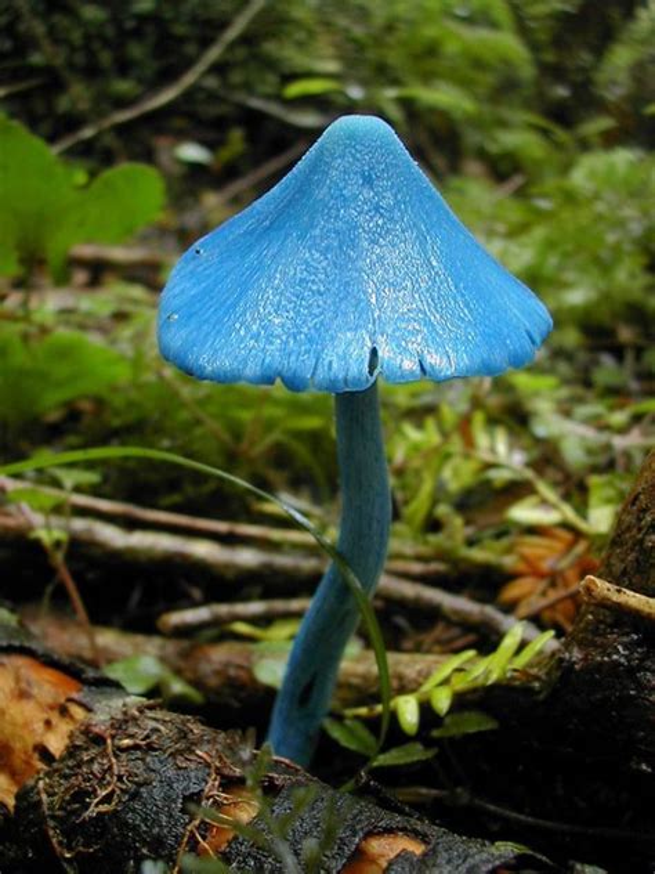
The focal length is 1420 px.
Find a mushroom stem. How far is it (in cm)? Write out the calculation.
Location: (332, 588)
Edge pixels: (293, 759), (376, 386)
Apparent span = √((376 - 293)² + (759 - 386)²) = 382 px
Actual span ≈ 3.9 cm
Depth = focal length × actual span / apparent span = 1420 × 3.9 / 382 = 14.5 cm
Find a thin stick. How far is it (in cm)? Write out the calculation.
Location: (230, 613)
Edge pixels: (158, 624), (310, 602)
Apparent span = √((310 - 158)² + (624 - 602)²) = 154 px
Actual span ≈ 1.8 cm
Depth = focal length × actual span / apparent span = 1420 × 1.8 / 154 = 16.6 cm
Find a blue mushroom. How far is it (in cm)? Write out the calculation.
Location: (347, 331)
Edge pixels: (303, 762), (364, 121)
Apparent span = √((364 - 303)² + (762 - 121)²) = 644 px
Actual span ≈ 5.9 cm
Depth = focal length × actual span / apparent span = 1420 × 5.9 / 644 = 13.0 cm
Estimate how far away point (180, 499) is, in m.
0.194
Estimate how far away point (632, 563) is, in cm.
13.3
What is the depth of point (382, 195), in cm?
13.1
